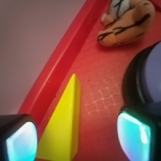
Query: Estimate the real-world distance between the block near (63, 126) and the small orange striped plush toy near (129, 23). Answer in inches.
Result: ~3.8 inches
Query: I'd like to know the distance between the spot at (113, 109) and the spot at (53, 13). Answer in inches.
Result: ~3.9 inches
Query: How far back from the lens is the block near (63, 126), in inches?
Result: ~3.0 inches
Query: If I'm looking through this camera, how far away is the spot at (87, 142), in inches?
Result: ~3.7 inches
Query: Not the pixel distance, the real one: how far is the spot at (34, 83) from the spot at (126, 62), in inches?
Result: ~3.6 inches
